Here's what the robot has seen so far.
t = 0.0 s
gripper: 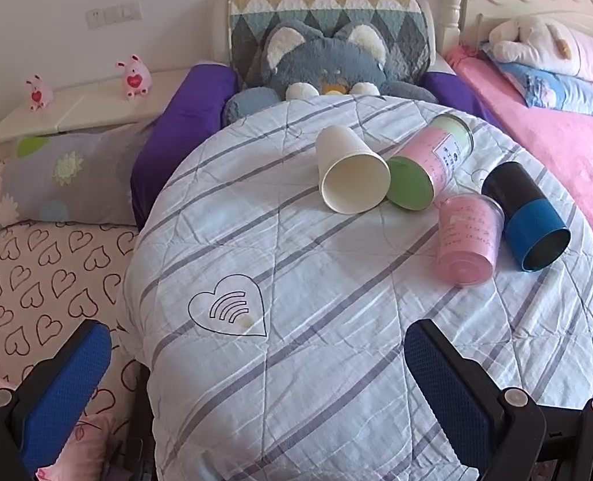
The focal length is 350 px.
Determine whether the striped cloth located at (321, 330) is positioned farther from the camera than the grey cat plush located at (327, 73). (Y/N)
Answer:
N
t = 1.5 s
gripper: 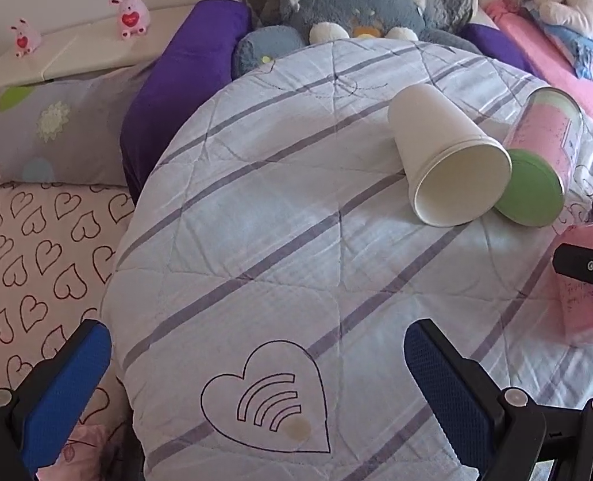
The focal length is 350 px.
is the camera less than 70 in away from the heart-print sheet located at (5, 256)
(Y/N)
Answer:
Y
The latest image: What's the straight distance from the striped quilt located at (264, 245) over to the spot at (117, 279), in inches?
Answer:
4.1
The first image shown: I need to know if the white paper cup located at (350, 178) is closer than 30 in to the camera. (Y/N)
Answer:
Y
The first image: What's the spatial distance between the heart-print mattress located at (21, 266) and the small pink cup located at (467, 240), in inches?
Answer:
44.3
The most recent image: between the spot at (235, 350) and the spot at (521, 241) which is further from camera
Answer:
spot at (521, 241)
